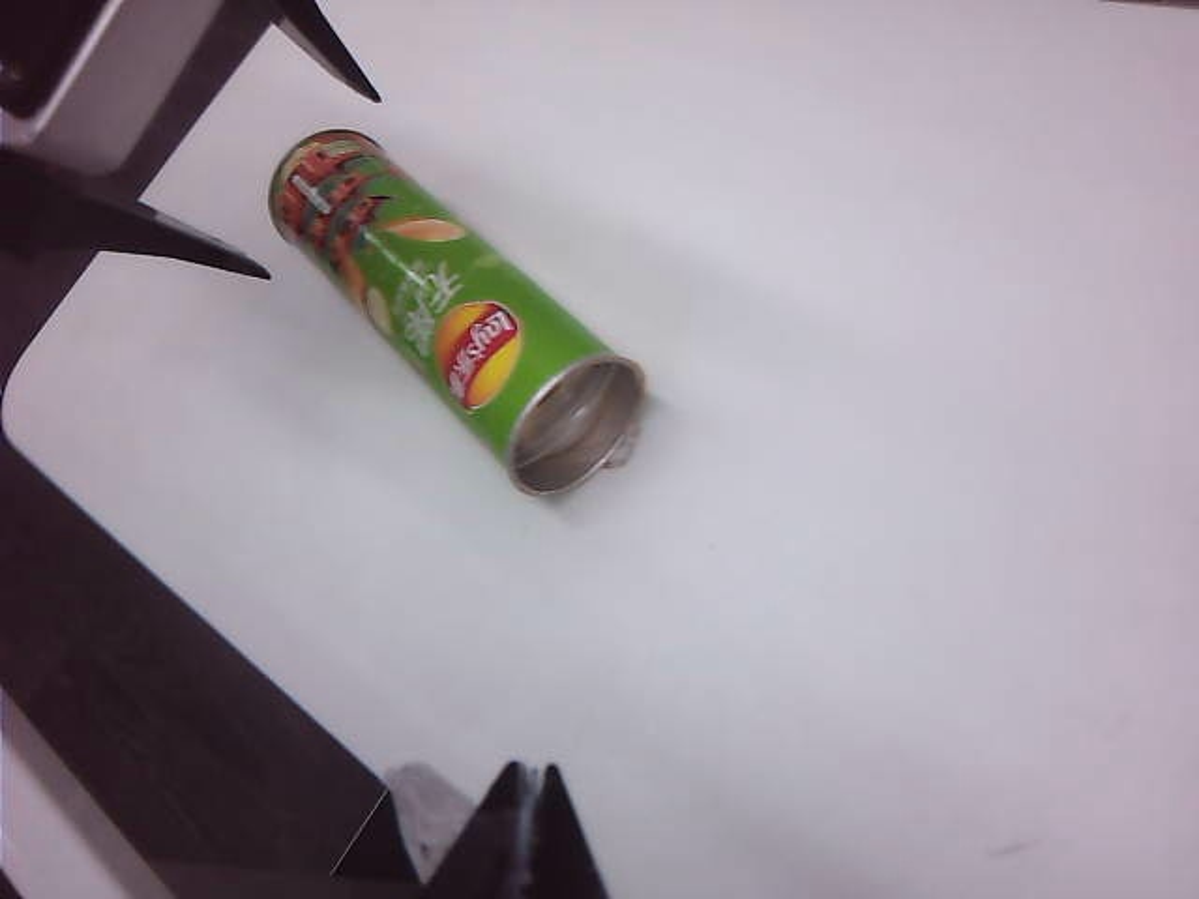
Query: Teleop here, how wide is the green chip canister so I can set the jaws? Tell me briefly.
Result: Approximately 2 inches.
